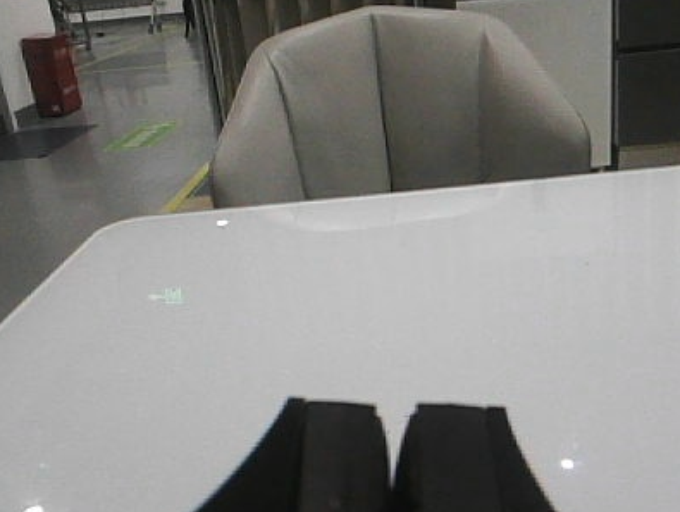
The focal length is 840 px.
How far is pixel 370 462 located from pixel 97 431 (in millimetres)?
450

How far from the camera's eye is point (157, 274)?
0.764 meters

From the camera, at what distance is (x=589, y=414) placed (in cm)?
45.8

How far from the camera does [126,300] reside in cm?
71.5

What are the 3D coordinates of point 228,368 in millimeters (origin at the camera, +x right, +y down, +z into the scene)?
(-75, 75, 573)

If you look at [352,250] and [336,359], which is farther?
[352,250]

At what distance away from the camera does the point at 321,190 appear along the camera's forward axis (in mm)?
1157

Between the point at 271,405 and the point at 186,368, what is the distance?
91mm

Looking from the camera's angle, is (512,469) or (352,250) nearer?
(512,469)

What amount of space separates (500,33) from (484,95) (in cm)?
8.8

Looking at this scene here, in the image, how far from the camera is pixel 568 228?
74.4 centimetres

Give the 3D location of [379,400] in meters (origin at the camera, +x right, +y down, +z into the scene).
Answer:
(0.024, 0.087, 0.506)

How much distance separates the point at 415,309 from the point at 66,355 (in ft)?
0.838

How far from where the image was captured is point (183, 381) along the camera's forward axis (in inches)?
22.16

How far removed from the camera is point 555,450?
43.0 cm

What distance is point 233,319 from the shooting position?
2.133ft

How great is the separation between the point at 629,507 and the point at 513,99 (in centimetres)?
79.2

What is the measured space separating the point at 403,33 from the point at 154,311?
2.060ft

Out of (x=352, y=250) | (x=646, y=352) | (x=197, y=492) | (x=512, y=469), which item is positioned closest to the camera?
(x=512, y=469)

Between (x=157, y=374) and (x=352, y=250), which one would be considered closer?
(x=157, y=374)

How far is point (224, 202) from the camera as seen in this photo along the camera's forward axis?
1.054 metres

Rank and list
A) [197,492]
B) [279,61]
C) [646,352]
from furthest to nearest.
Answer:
[279,61]
[646,352]
[197,492]

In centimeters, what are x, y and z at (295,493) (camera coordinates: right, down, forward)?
(-0.5, 2.6, 9.3)
